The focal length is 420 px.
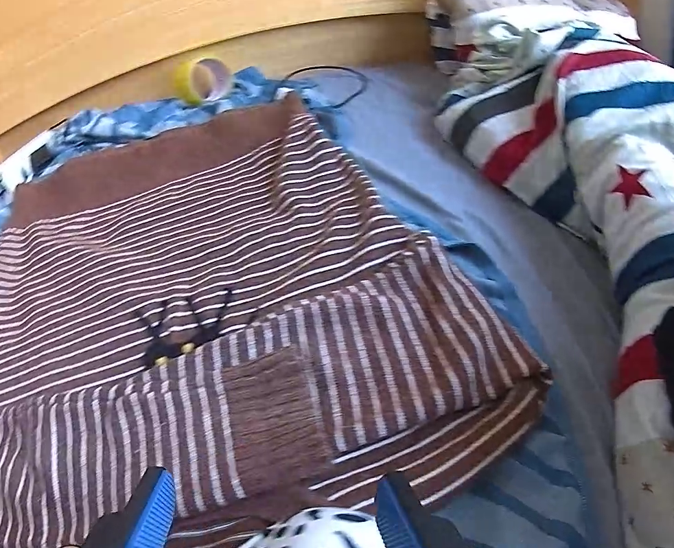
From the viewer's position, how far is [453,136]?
500mm

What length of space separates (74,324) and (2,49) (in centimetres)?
56.2

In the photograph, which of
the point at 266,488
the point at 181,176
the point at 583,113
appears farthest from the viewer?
the point at 181,176

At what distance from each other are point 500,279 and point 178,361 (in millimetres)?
284

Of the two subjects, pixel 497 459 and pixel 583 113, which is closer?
pixel 497 459

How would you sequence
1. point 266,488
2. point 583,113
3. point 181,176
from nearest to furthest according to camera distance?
point 266,488, point 583,113, point 181,176

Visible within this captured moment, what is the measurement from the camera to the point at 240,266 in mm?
374

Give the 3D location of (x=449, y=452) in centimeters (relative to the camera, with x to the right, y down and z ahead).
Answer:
(7.8, 11.3, 25.6)

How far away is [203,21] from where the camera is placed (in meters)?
0.594

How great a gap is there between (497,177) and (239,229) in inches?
11.37

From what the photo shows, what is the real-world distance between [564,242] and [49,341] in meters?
0.526

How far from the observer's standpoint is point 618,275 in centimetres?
29.7

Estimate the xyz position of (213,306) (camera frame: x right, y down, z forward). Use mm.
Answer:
(-104, 26, 347)

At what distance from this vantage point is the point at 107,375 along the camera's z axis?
0.311 metres

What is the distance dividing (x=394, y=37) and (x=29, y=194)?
0.660 meters

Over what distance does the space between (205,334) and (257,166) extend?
0.232 m

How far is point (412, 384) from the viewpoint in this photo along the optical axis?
0.281 meters

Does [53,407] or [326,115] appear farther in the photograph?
[326,115]

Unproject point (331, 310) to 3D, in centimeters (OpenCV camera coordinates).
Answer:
(-0.4, 2.8, 31.9)

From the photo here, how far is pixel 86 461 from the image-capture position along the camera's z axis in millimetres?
253

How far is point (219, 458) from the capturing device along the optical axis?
25.2 cm

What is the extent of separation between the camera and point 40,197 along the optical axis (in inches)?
19.15

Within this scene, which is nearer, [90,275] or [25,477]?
[25,477]
